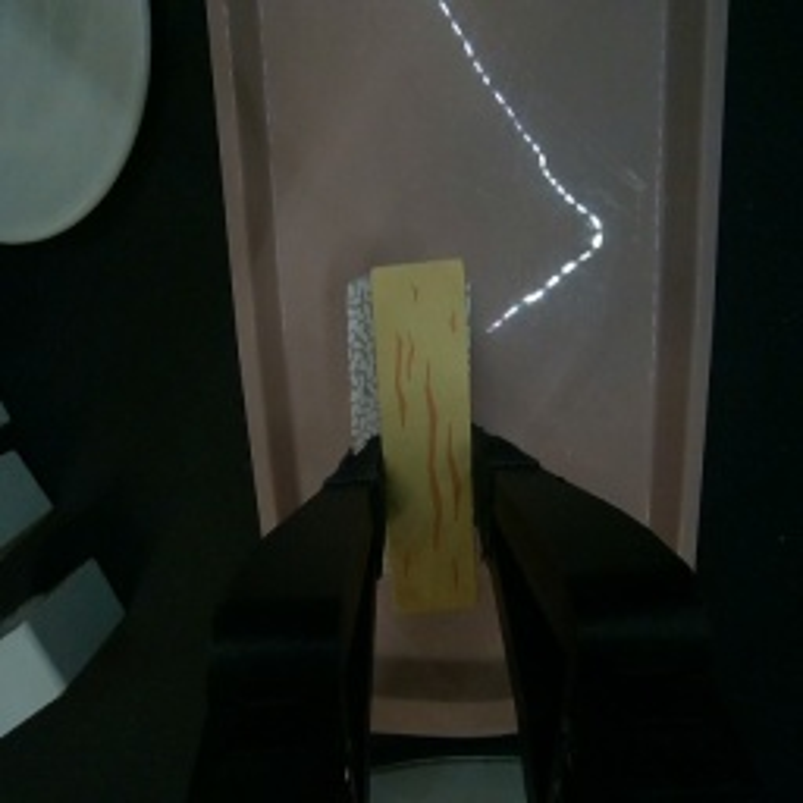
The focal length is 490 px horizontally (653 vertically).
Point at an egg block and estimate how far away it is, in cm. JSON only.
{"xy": [425, 425], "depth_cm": 12.8}
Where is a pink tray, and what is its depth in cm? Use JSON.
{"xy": [597, 475], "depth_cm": 18.9}
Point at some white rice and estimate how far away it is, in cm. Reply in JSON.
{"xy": [365, 356], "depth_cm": 16.2}
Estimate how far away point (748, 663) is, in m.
0.199
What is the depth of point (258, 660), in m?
0.071
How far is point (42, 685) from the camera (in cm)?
16.3
